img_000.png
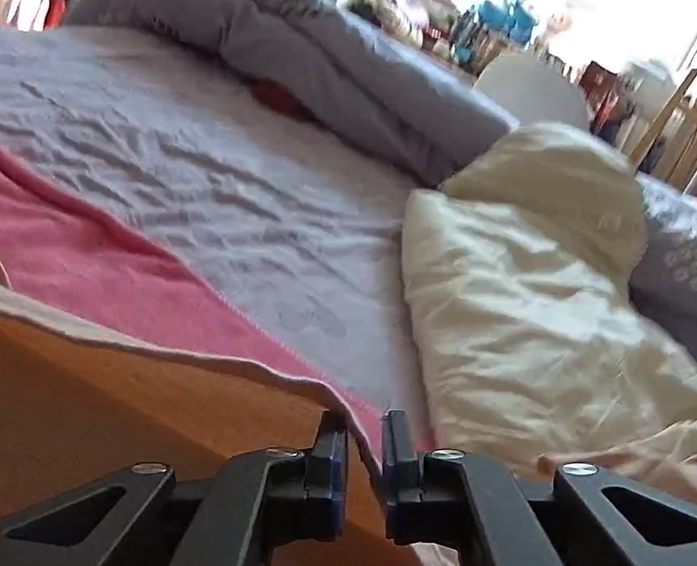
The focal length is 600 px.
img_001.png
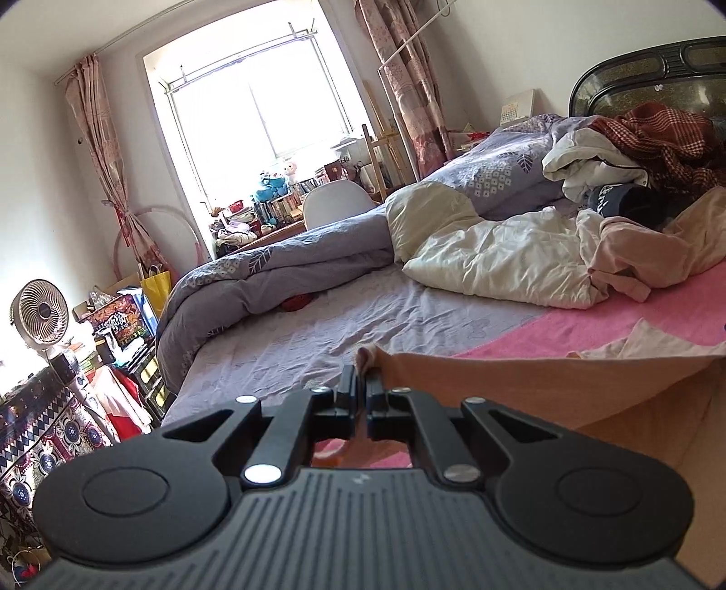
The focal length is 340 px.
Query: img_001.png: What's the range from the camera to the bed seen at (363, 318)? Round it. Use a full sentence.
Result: From the lens, the bed seen at (363, 318) is about 68 cm away.
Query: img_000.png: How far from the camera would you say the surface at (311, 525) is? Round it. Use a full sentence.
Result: Looking through the camera, the surface at (311, 525) is about 9 cm away.
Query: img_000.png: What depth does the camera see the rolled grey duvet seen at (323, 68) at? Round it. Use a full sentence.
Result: From where the picture was taken, the rolled grey duvet seen at (323, 68) is about 85 cm away.
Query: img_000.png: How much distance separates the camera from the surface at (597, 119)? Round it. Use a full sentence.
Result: The distance between the camera and the surface at (597, 119) comes out to 211 cm.
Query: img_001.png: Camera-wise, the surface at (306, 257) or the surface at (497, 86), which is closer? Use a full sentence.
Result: Comparing the surface at (306, 257) and the surface at (497, 86), the smaller distance from the camera belongs to the surface at (306, 257).
